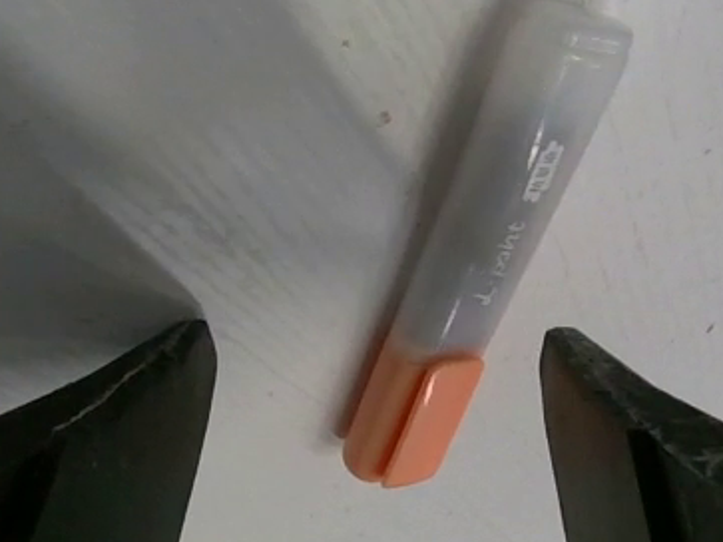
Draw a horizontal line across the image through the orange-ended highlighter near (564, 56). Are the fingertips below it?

Yes.

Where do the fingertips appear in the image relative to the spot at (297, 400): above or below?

The fingertips appear above the spot at (297, 400) in the image.

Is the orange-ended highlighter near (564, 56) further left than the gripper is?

no

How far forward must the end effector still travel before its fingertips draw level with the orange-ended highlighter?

2.7 cm in the pointing direction.

